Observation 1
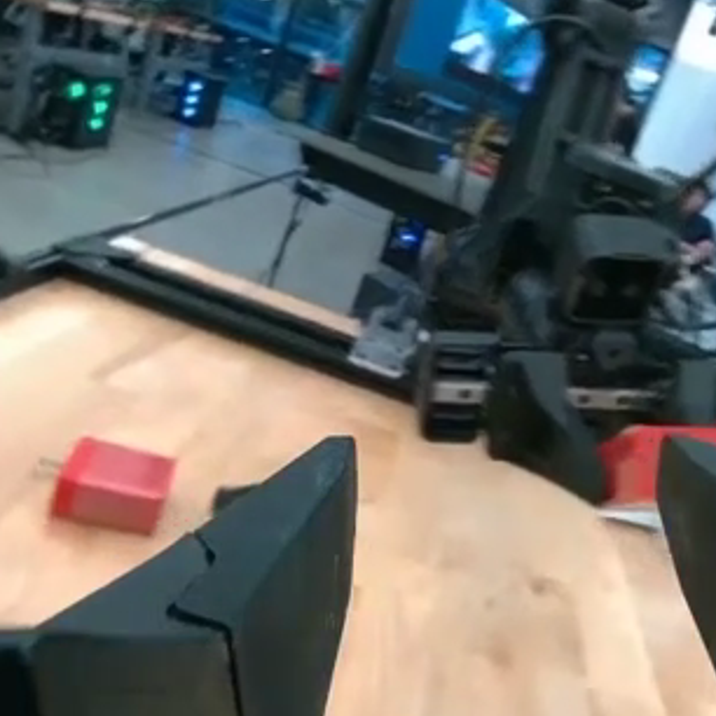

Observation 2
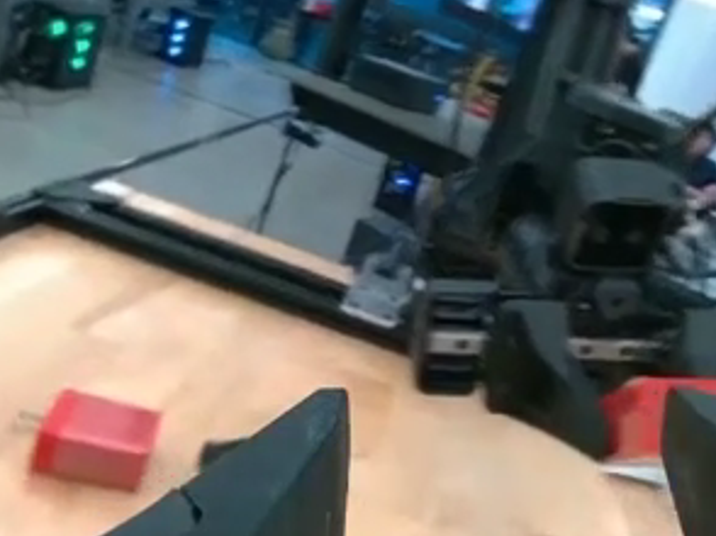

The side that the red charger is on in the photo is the left.
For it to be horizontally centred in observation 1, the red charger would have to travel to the right.
